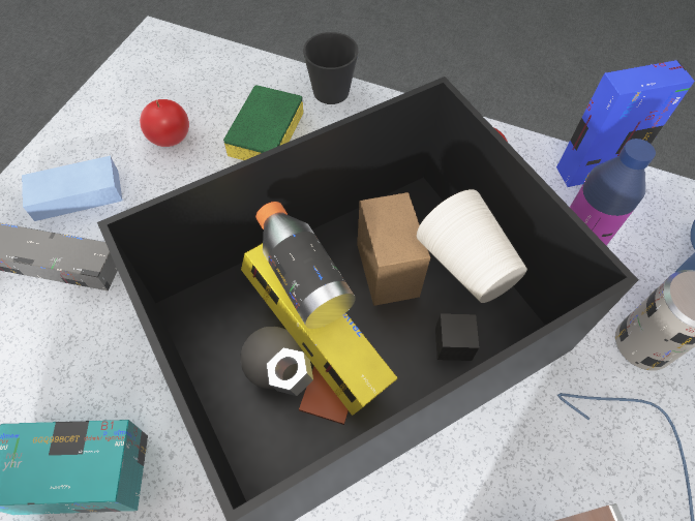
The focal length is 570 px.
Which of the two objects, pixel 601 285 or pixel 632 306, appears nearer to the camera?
pixel 601 285

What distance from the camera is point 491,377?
20.01 inches

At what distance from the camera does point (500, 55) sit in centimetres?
213.1

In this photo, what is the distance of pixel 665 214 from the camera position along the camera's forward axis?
2.485 feet

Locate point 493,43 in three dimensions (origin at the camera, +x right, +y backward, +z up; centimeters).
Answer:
(55.5, -216.2, 82.1)

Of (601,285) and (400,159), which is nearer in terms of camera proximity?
(601,285)

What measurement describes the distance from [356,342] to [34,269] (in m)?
0.400

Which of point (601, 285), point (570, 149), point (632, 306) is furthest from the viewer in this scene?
point (570, 149)

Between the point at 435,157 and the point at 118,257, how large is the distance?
1.327 ft

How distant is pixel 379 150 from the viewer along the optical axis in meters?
0.673

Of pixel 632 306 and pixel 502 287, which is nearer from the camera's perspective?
pixel 502 287

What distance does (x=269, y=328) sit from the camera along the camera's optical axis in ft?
1.977

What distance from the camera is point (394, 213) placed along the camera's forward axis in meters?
0.632

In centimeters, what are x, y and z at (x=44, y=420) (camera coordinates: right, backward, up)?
(-32.5, -60.7, -17.2)

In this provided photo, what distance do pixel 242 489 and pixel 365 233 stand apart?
299 mm

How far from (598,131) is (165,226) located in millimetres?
512

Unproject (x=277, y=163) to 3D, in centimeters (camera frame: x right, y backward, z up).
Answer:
(-7.3, -59.4, 10.1)

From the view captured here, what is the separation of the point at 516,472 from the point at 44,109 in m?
1.982

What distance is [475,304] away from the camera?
682 millimetres

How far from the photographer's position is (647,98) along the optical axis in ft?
2.141

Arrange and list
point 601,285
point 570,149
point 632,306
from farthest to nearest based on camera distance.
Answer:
point 570,149 > point 632,306 > point 601,285

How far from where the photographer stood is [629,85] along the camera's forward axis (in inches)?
25.23

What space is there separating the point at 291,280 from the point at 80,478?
263 millimetres
